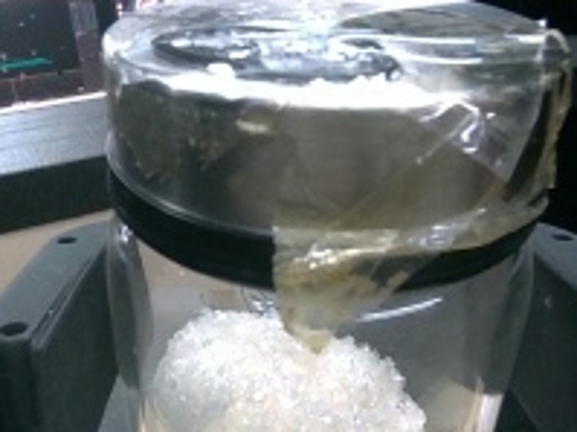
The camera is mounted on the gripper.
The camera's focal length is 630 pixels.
What depth does the camera see the jar seen at (317, 302) at? [centimetres] It's about 7.0cm away.
The jar seen at (317, 302) from the spot at (204, 172), distance? [centimetres] Estimated: 1.9cm.
Find the distance between the spot at (62, 59) and the camera. [centimetres] Roughly 172.3cm from the viewpoint.
